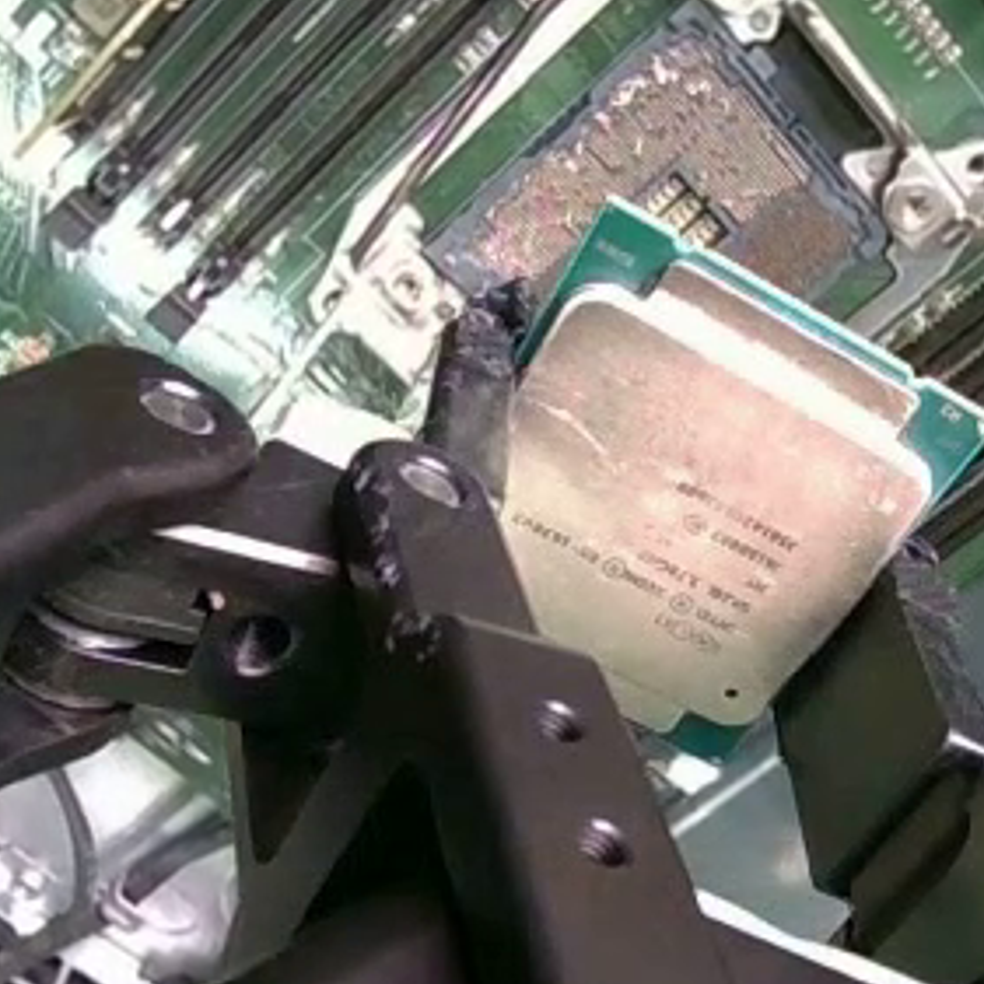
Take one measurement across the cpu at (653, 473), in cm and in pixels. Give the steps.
Actual size ≈ 4.1 cm
Edges: (513, 390), (860, 595)
Size in the image = √((860 − 513)² + (595 − 390)²) = 403 px
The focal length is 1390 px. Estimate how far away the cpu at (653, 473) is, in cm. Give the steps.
Depth = focal length × actual size / size in the image = 1390 × 4.1 / 403 = 14.1 cm
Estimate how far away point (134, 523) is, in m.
0.099
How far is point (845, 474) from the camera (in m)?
0.138
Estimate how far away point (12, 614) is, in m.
0.092
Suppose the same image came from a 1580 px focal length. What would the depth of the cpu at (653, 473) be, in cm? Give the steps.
Depth = focal length × actual size / size in the image = 1580 × 4.1 / 403 = 16.1 cm
